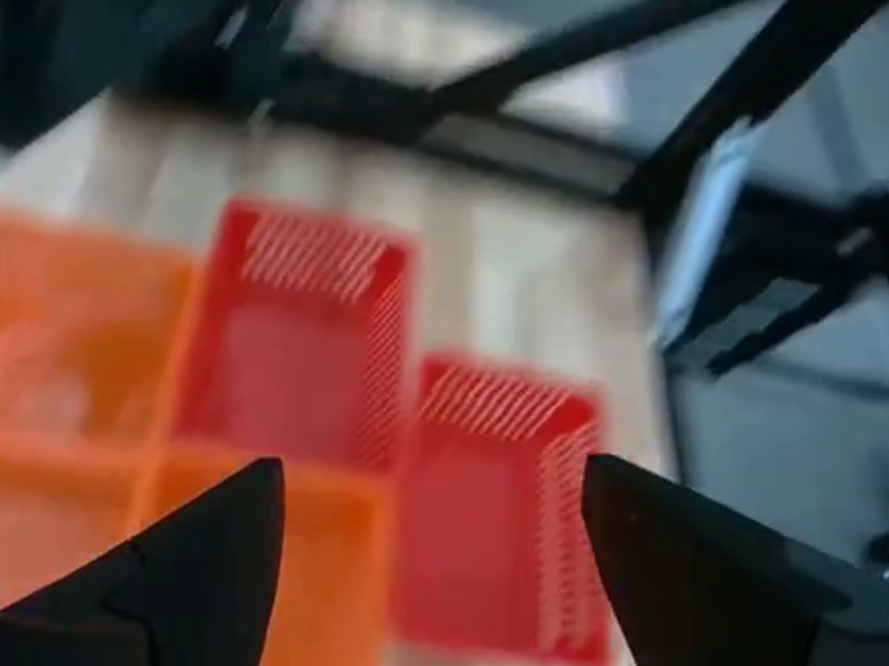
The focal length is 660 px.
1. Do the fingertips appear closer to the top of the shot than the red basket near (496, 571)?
Yes.
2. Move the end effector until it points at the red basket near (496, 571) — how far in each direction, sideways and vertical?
0.060 metres to the right and 0.181 metres down.
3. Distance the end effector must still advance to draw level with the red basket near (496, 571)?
Approximately 0.219 metres.
